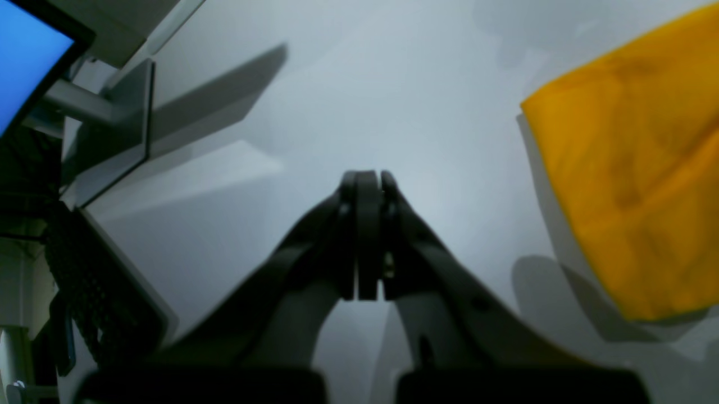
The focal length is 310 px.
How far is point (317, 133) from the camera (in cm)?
33.6
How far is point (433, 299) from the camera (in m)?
0.072
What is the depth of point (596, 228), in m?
0.179
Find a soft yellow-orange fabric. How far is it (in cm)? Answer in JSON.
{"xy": [622, 118], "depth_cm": 18.4}
